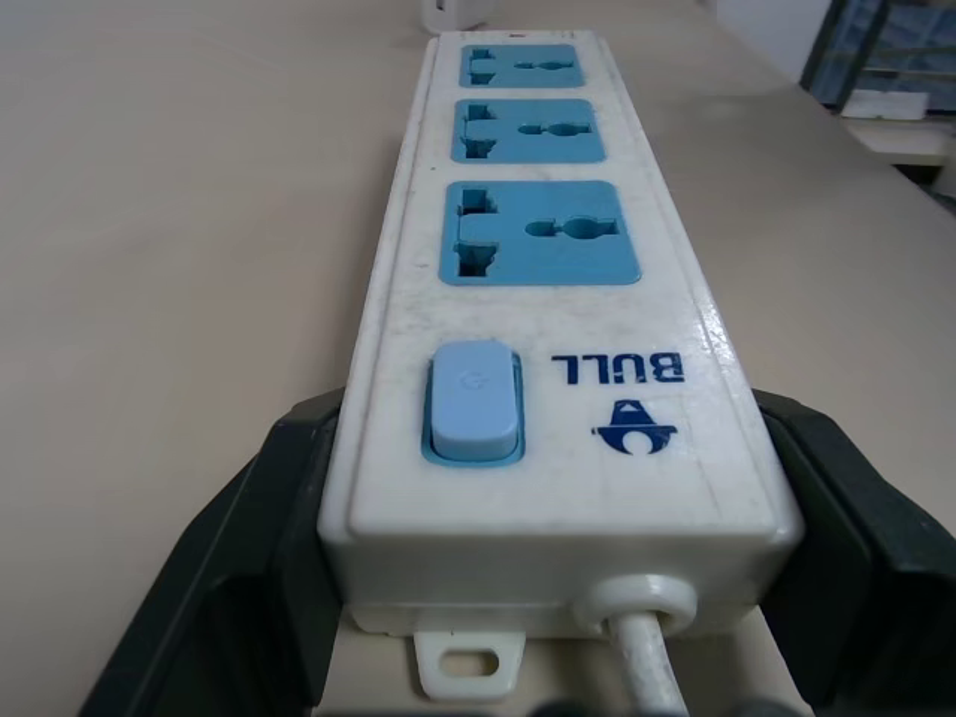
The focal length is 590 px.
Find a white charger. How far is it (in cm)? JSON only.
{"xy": [556, 469], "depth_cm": 7.0}
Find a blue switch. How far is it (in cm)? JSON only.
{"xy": [475, 421], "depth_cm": 7.1}
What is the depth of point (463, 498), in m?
0.067
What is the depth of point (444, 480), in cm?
6.9
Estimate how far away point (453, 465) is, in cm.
7.1
